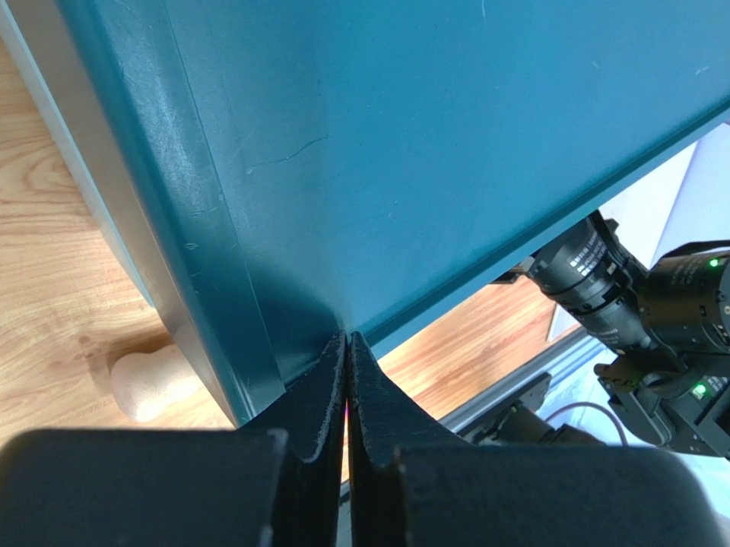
How far off is the sponge at (146, 383) from whoever took this picture?
Depth: 10.4 in.
camera to the surface at (467, 191) distance pls
It's roughly 6.1 in from the lens.
Do you think the surface at (172, 71) or the teal drawer box at (449, 137) is closer to the camera?
The surface at (172, 71) is closer to the camera.
